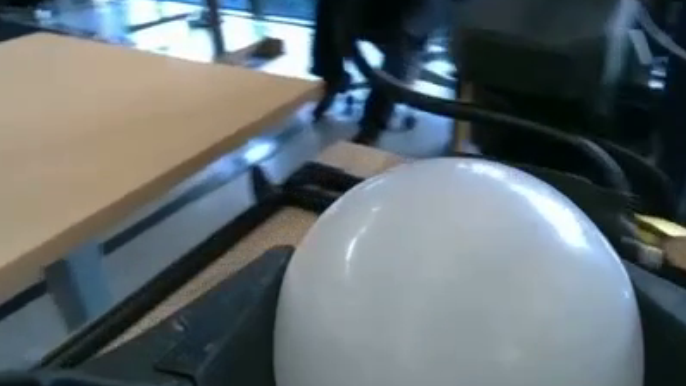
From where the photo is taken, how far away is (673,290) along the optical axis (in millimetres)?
82

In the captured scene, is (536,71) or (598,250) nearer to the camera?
(598,250)

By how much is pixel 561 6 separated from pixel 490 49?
34 millimetres

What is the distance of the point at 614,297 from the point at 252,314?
5.2 centimetres

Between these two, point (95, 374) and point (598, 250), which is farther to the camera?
point (598, 250)

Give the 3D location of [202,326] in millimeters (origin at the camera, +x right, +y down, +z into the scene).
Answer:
(-18, 17, 73)

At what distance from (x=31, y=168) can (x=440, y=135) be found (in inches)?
74.56

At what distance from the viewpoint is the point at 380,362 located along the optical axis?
0.249 feet

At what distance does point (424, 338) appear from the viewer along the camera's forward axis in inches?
2.95

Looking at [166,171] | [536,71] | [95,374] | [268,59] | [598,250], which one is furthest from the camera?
[268,59]

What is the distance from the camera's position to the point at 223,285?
0.089 metres

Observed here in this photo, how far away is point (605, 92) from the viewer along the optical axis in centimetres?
18.6

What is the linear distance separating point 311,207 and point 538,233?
63.0 centimetres

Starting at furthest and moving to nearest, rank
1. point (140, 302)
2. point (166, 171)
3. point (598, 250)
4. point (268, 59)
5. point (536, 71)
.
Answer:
point (268, 59) → point (166, 171) → point (140, 302) → point (536, 71) → point (598, 250)

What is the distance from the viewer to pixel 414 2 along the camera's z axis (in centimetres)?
213.0

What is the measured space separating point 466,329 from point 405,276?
0.036 feet

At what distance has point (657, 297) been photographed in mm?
80

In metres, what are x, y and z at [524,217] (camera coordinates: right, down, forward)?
(0.027, 0.004, 0.082)

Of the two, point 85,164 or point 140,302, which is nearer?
point 140,302

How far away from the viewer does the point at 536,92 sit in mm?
201

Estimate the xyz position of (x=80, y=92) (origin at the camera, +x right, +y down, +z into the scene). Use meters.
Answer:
(-0.411, -0.159, 0.895)

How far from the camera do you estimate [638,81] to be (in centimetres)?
20.3

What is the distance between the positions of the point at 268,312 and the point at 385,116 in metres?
2.379
